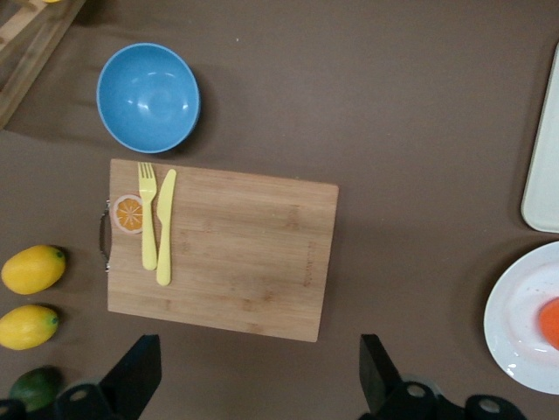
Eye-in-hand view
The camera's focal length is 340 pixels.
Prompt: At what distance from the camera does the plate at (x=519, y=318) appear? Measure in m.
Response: Around 0.485 m.

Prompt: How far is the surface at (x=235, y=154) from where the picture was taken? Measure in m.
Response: Close to 0.485 m.

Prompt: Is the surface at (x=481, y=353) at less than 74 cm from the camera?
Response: yep

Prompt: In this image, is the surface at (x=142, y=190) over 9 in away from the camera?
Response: yep

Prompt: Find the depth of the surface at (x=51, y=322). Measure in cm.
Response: It's roughly 51.9 cm from the lens.

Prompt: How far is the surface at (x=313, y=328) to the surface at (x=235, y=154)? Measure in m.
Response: Somewhere around 0.278 m.

